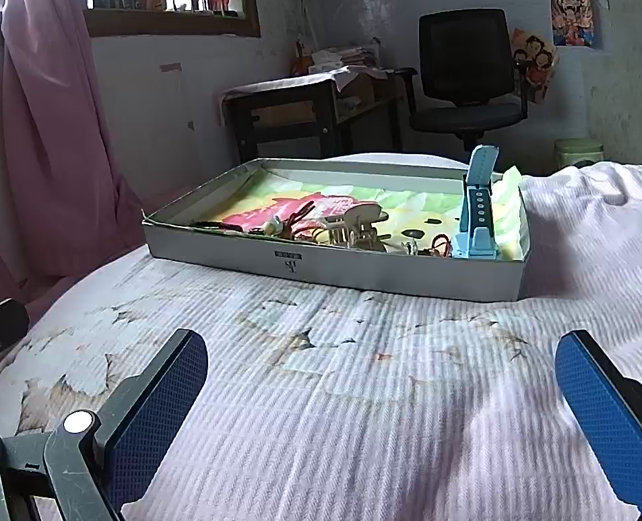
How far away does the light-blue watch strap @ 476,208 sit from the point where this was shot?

31.6 cm

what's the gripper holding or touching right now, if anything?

the gripper isn't holding anything, its jaws are open and empty.

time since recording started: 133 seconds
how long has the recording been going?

133 seconds

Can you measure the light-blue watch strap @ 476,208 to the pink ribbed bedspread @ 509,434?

20.4 cm

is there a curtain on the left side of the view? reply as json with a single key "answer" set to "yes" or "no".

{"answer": "yes"}

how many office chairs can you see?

there is one office chair.

